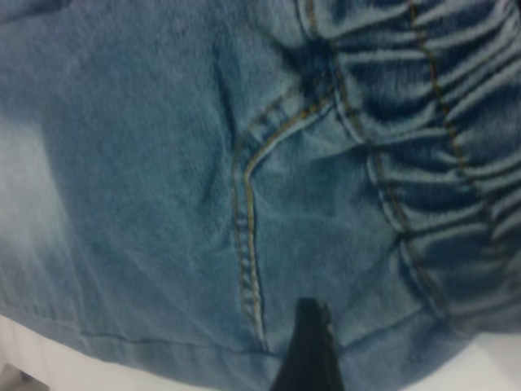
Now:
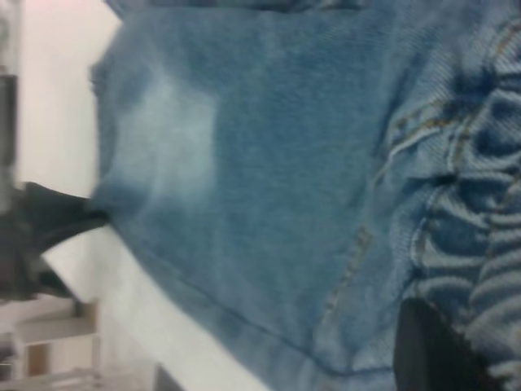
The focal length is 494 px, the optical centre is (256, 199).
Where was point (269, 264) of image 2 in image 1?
[139, 270]
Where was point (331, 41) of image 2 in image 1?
[103, 26]
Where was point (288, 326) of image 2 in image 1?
[179, 323]
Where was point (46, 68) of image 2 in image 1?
out of view
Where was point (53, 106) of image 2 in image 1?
out of view
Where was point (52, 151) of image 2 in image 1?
out of view
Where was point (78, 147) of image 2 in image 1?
out of view
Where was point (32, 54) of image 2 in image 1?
out of view
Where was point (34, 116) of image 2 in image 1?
out of view
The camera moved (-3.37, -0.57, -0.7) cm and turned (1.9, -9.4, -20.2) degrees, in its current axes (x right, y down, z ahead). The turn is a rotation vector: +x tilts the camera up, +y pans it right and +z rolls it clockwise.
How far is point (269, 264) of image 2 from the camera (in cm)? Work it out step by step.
In image 1: (139, 270)
Lens distortion: small
With the camera's turn undone = (139, 270) rotated by (-1.9, 9.4, 20.2) degrees = (201, 254)
Parallax in x = 201 - 269 = -68 px
Pixels from centre = 201 - 256 = -55 px
Depth = (focal length · move right - pixels from centre · move ahead) / parallax = (494 · (-3.37) - (-55) · (-0.7)) / (-68) = (-1664.78 - 38.5) / (-68) = -1703.28 / (-68) = 25.0 cm
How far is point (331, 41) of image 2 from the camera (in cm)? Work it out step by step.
In image 1: (103, 26)
Lens distortion: small
With the camera's turn undone = (103, 26) rotated by (-1.9, 9.4, 20.2) degrees = (251, 22)
Parallax in x = 251 - 331 = -80 px
Pixels from centre = 251 - 256 = -5 px
Depth = (focal length · move right - pixels from centre · move ahead) / parallax = (494 · (-3.37) - (-5) · (-0.7)) / (-80) = (-1664.78 - 3.5) / (-80) = -1668.28 / (-80) = 20.9 cm
